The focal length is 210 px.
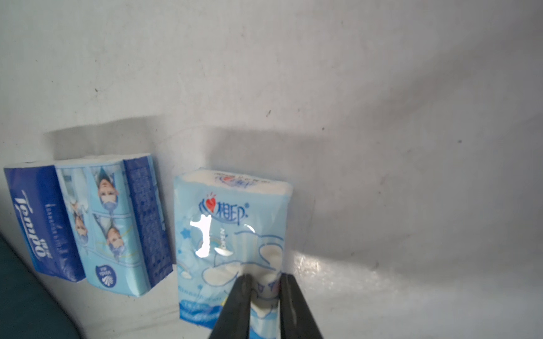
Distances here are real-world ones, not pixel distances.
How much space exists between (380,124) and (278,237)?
0.06 metres

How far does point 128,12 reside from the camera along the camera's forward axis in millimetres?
110

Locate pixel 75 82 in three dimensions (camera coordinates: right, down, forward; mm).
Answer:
(-129, -53, 132)

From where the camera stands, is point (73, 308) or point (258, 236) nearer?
point (258, 236)

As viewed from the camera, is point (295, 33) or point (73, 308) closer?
point (295, 33)

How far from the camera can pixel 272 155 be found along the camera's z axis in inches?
4.07

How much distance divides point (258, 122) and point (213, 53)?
0.04m

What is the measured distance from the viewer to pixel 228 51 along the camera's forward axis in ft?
0.32

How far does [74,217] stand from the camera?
0.392 ft

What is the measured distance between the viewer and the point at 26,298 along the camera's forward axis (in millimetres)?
180

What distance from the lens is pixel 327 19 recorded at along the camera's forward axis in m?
0.09

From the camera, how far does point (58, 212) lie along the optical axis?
12.5 centimetres

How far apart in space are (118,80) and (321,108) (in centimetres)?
11.9

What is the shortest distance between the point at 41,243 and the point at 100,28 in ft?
0.43

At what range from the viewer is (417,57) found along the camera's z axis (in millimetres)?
80

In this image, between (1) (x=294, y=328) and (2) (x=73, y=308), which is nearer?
(1) (x=294, y=328)

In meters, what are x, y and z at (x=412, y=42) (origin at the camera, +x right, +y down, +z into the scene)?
(0.052, -0.044, 0.079)
